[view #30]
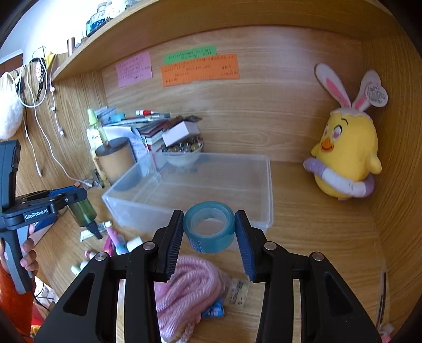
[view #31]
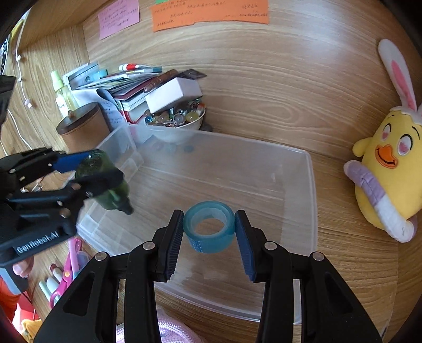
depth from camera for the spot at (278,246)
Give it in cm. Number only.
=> 7.1
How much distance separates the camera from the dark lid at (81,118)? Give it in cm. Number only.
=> 18.1
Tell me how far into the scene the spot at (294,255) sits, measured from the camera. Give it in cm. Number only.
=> 6.9
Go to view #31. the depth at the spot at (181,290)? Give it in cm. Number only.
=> 13.5
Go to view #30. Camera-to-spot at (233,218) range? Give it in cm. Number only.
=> 11.4
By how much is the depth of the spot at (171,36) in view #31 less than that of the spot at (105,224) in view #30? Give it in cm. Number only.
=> 5.3
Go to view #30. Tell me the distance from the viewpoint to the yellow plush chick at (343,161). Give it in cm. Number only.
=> 20.0
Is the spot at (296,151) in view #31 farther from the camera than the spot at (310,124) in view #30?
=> no
